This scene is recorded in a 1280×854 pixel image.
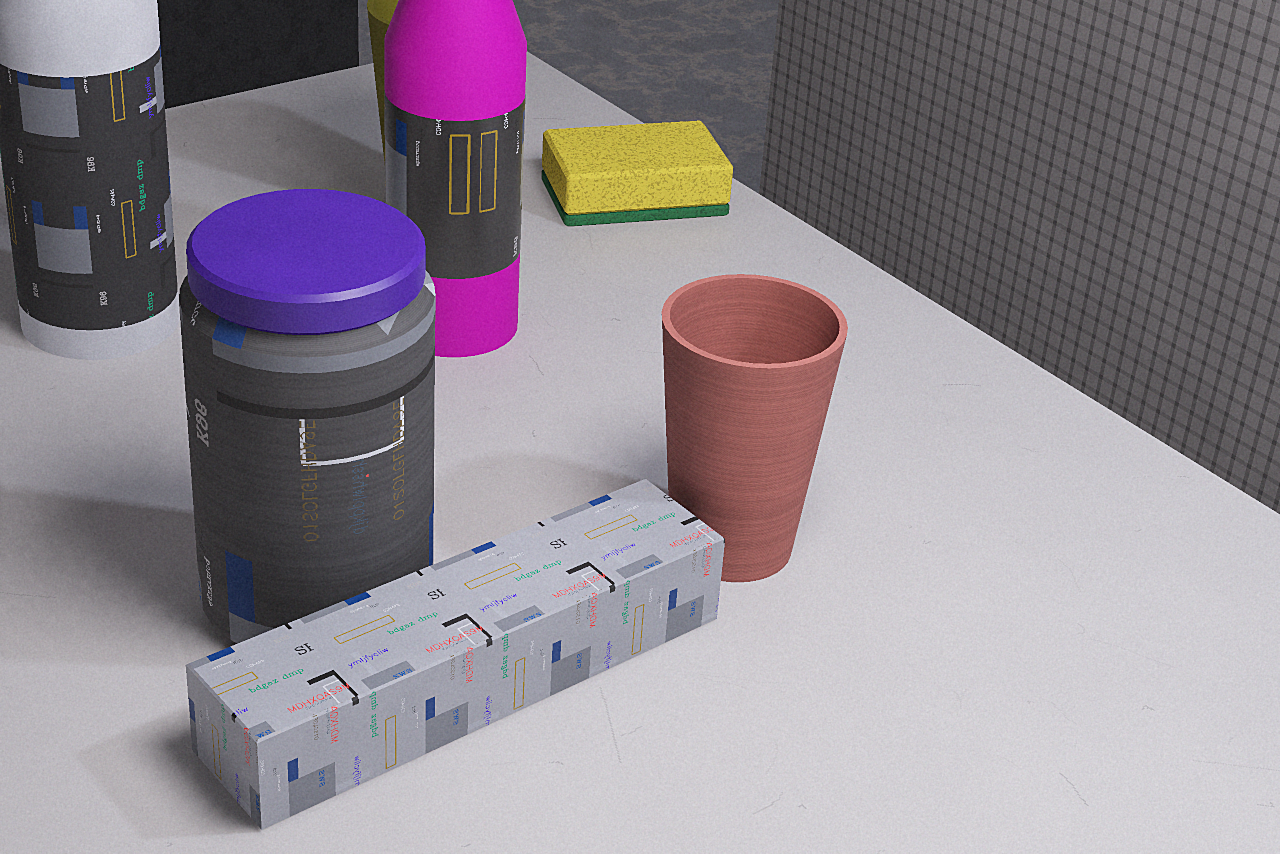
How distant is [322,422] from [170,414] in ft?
0.695

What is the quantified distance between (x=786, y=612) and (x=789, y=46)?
688 millimetres

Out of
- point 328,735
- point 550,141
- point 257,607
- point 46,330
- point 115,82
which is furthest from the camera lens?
point 550,141

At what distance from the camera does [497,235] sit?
888 mm

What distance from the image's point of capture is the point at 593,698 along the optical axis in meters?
0.724

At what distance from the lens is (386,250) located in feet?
2.221

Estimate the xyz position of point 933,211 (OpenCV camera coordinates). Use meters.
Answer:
(0.188, -0.138, 1.310)

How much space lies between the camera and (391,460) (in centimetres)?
69.3

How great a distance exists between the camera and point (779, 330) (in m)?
0.784

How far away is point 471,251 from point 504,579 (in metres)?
0.215

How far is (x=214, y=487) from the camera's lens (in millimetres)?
697

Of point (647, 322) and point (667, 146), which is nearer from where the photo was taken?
point (647, 322)

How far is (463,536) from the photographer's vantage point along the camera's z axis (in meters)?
0.801

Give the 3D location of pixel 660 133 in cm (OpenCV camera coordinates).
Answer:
(1.1, -15.2, 105.6)

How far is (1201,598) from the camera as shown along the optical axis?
2.612 feet

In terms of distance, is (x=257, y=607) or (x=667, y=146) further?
(x=667, y=146)

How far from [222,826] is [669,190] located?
1.534 ft
